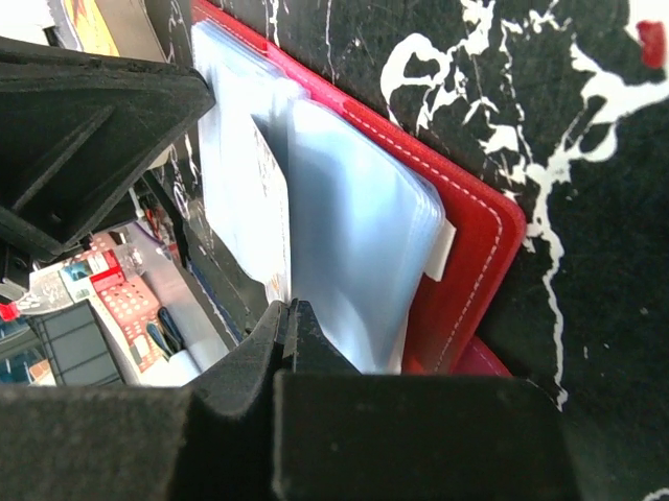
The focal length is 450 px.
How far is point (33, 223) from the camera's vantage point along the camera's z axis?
0.492 feet

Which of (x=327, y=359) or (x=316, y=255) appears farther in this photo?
(x=316, y=255)

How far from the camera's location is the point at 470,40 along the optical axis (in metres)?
0.09

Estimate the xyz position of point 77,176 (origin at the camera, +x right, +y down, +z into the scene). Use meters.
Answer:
(-0.093, -0.027, 0.160)

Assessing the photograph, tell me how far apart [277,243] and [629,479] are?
0.11 m

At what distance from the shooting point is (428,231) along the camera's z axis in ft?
0.35

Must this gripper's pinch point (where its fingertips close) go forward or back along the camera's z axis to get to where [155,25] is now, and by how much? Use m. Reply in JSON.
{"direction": "forward", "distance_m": 0.083}

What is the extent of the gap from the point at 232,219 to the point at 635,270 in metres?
0.14

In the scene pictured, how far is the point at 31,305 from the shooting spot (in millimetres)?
715

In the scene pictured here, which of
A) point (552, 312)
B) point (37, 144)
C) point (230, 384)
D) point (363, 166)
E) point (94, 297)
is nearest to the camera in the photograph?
point (230, 384)

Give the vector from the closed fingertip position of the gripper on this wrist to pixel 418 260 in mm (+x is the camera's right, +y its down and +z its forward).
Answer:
(36, -17, -35)

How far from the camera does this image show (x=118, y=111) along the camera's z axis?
0.15 meters

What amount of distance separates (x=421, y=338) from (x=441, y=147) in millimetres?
56

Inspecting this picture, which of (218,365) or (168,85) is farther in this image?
(168,85)

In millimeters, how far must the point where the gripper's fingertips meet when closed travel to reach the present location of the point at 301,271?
18

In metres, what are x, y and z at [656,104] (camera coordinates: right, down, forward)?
(0.047, -0.021, 0.067)

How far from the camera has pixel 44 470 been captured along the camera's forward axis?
0.095 feet

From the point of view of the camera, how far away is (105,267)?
74.9 cm

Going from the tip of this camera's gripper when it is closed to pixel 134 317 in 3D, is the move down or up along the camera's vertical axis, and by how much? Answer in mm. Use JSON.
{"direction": "down", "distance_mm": 100}

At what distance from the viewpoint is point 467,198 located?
10.0cm

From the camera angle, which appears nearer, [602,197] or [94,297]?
[602,197]

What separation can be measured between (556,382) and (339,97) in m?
0.09

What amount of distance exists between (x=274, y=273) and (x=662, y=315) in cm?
11.8

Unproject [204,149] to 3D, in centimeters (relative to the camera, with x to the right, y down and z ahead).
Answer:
(-5.6, -4.3, 19.3)

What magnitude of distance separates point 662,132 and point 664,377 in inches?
1.74

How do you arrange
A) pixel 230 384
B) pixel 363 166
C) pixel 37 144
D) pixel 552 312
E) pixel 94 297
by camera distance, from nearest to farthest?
1. pixel 230 384
2. pixel 552 312
3. pixel 363 166
4. pixel 37 144
5. pixel 94 297

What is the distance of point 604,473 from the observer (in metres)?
0.10
